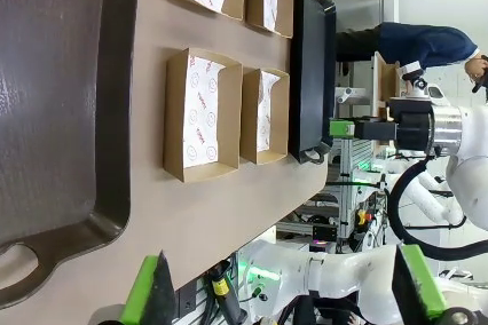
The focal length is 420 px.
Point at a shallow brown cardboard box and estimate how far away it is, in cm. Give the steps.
Pixel: (229, 76)
Edge pixels: (200, 179), (205, 50)
Size in the image = √((205 - 200)² + (179 - 50)²) = 129 px
Physical size ≈ 15.6 cm
Distance from the camera = focal length × physical size / size in the image = 420 × 15.6 / 129 = 50.8 cm
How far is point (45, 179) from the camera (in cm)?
27.4
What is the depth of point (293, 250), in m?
1.02
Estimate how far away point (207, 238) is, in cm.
52.6
